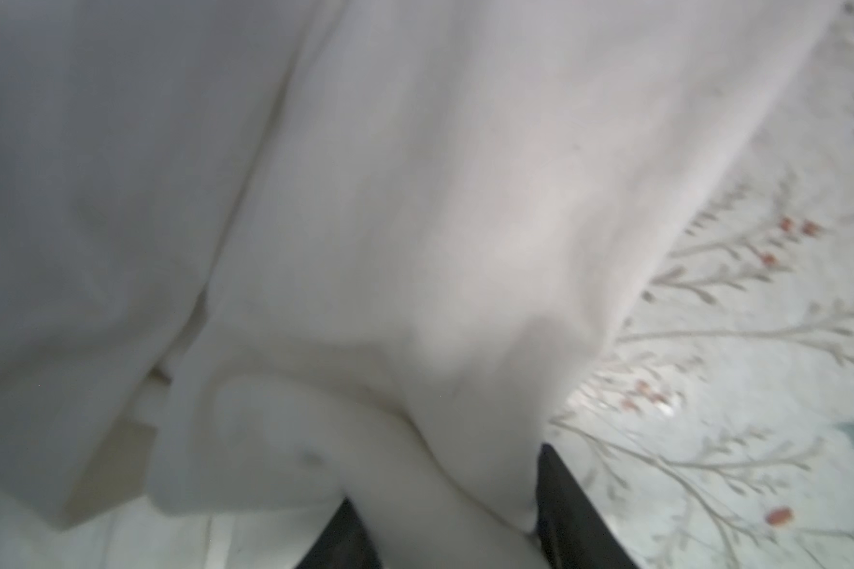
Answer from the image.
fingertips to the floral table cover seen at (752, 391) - 8.9 cm
